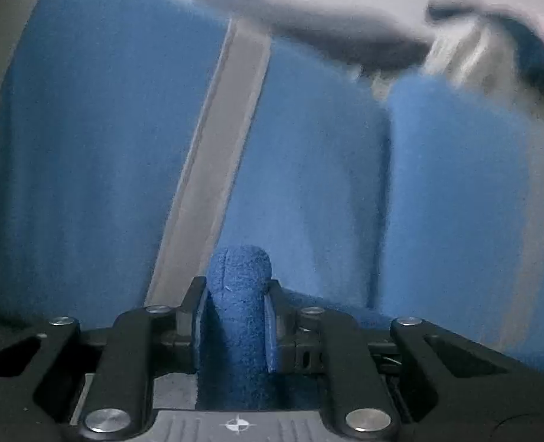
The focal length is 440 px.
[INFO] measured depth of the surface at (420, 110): 44 cm
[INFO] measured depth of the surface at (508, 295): 45 cm
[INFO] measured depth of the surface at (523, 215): 45 cm
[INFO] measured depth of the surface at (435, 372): 8 cm
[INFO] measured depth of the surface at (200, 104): 35 cm
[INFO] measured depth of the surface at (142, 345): 8 cm
